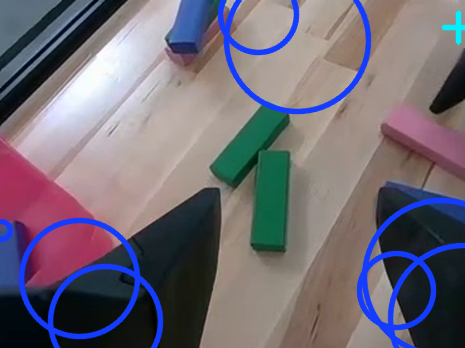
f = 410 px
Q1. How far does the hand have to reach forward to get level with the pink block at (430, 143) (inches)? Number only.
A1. 7.4

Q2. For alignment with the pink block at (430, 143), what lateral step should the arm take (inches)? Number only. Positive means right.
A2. +4.4

